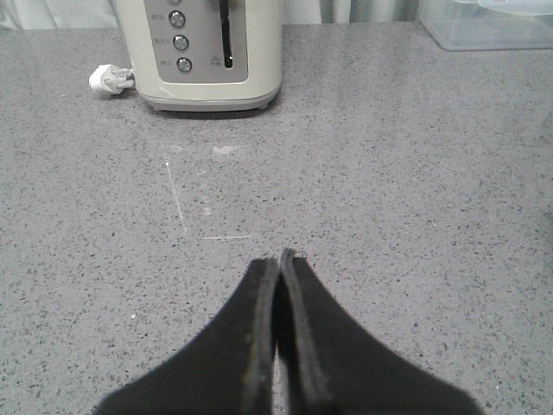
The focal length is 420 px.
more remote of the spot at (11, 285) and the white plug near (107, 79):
The white plug near (107, 79).
